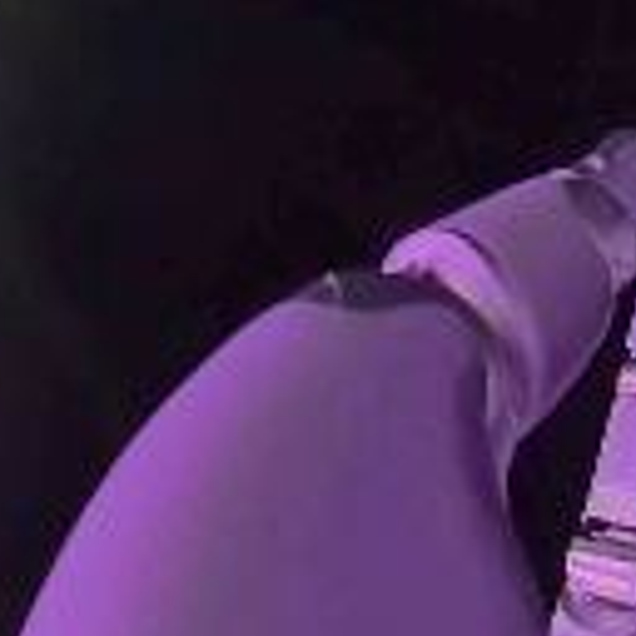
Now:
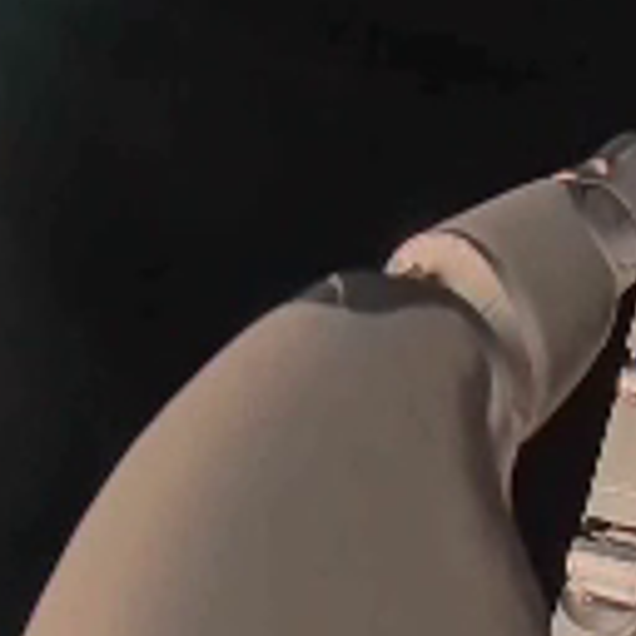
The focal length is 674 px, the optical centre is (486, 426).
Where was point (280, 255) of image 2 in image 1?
[280, 244]
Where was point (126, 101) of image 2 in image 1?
[128, 87]
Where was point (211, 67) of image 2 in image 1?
[212, 49]
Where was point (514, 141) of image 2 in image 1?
[518, 114]
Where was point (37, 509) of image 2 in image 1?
[46, 496]
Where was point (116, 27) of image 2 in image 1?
[117, 13]
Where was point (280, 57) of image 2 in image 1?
[282, 36]
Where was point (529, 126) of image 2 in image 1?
[533, 98]
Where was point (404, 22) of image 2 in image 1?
out of view
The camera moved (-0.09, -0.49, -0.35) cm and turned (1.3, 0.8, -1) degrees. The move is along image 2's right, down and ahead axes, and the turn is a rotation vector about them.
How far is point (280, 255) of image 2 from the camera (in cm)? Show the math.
Match in image 1: (280, 244)
Lens distortion: too large to triangulate
Depth by eye ≈ 76.2 cm
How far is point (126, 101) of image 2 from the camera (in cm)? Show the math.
Match in image 1: (128, 87)
Lens distortion: too large to triangulate
Depth by eye ≈ 87.7 cm
